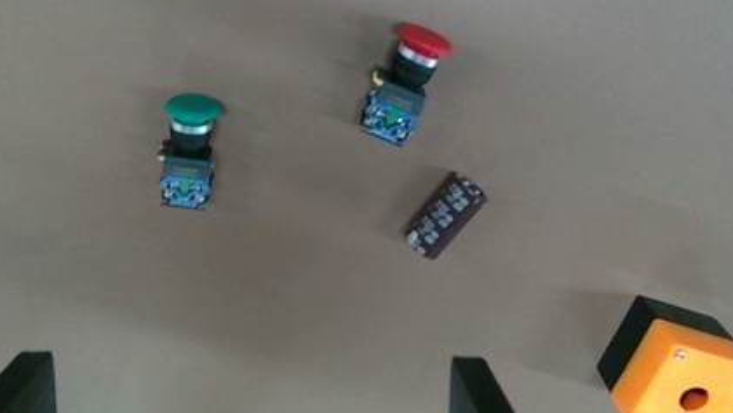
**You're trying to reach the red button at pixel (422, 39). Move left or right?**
right

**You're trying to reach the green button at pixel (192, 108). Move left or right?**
left

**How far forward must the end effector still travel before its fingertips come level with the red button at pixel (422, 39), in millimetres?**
roughly 295 mm

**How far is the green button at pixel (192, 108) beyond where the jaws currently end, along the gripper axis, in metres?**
roughly 0.31 m

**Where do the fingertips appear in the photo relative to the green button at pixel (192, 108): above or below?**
below

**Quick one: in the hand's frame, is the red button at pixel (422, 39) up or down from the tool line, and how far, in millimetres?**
up by 85 mm

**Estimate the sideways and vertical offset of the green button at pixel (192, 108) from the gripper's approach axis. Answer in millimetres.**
left by 64 mm; up by 37 mm

